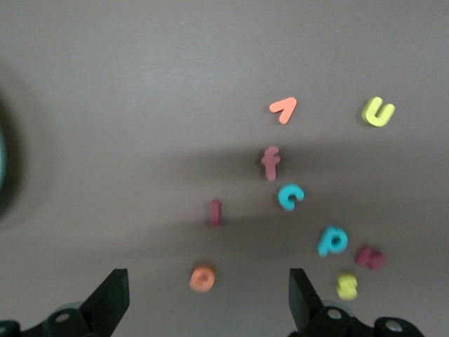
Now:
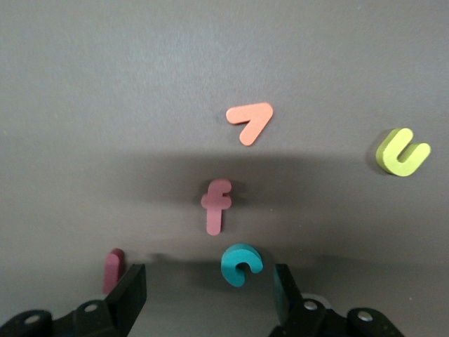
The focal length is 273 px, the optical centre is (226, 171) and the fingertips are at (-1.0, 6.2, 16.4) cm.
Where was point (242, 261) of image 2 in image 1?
[291, 194]
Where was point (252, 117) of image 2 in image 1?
[285, 107]
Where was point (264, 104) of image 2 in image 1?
[290, 98]
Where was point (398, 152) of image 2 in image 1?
[375, 112]
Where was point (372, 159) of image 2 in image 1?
[360, 119]
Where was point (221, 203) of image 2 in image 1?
[274, 161]
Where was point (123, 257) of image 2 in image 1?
[220, 203]
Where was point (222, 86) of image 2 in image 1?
[264, 91]
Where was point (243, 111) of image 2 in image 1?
[279, 104]
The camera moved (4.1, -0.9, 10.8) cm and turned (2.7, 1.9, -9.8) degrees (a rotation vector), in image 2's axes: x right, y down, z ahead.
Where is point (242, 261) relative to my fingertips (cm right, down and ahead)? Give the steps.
Same point in image 1: (291, 194)
Lens distortion: small
Corrected for the turn = (291, 194) rotated by (-2.7, -1.9, 9.8) degrees = (276, 217)
Parallax in y = 217 - 261 = -44 px
Pixels from centre = 217 - 171 = 46 px
Depth = (focal length × move down - pixels from centre × move ahead) / parallax = (273 × (-0.9) - 46 × 10.8) / (-44) = (-245.7 - 496.8) / (-44) = -742.5 / (-44) = 16.9 cm
Right of the camera = (x - centre x) × depth / focal length = (242 - 226) × 16.9 / 273 = 1.0 cm
Down from the camera = (y - centre y) × depth / focal length = (261 - 171) × 16.9 / 273 = 5.6 cm
Offset = (right, down, depth) - fingertips = (1.0, 5.6, 16.9) - (-1.0, 6.2, 16.4) = (2.0, -0.6, 0.5) cm
Between the fingers? maybe
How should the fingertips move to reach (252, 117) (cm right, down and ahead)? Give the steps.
Same point in image 1: (285, 107)
Lens distortion: small
Corrected for the turn = (285, 107) rotated by (-2.7, -1.9, 9.8) degrees = (284, 131)
Parallax in x = 284 - 252 = 32 px
Pixels from centre = 284 - 226 = 58 px
Depth = (focal length × move right - pixels from centre × move ahead) / parallax = (273 × 4.1 - 58 × 10.8) / 32 = (1119.3 - 626.4) / 32 = 492.9 / 32 = 15.4 cm
Right of the camera = (x - centre x) × depth / focal length = (252 - 226) × 15.4 / 273 = 1.5 cm
Down from the camera = (y - centre y) × depth / focal length = (117 - 171) × 15.4 / 273 = -3.0 cm
Offset = (right, down, depth) - fingertips = (1.5, -3.0, 15.4) - (-1.0, 6.2, 16.4) = (2.5, -9.2, -1.0) cm
Between the fingers? no
